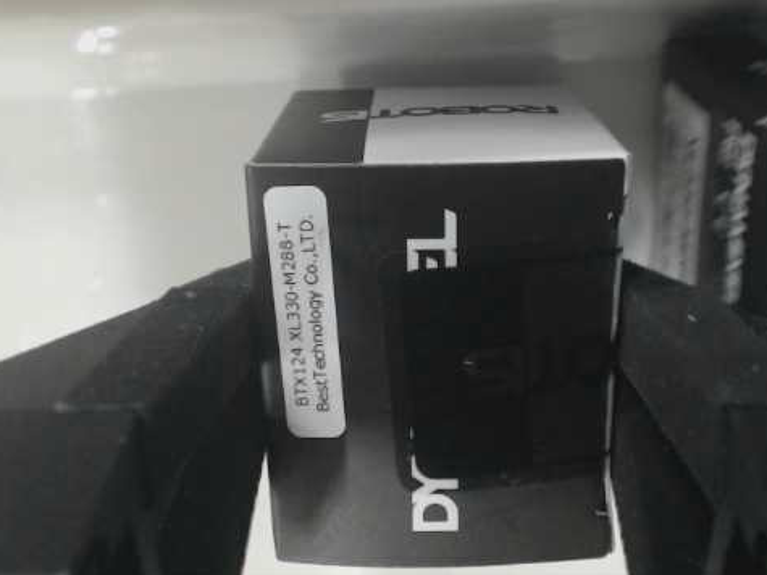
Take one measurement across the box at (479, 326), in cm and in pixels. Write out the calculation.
Physical size ≈ 4.5 cm
Endpoints: (262, 329), (614, 325)
Apparent size = √((614 − 262)² + (329 − 325)²) = 352 px
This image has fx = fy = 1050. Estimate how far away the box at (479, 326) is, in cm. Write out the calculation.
Distance from the camera = focal length × physical size / apparent size = 1050 × 4.5 / 352 = 13.4 cm
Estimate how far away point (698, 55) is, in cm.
15.8
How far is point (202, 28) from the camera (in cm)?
16.9
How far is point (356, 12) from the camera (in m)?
0.17
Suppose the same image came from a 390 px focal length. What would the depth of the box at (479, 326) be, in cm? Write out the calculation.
Distance from the camera = focal length × physical size / apparent size = 390 × 4.5 / 352 = 5.0 cm
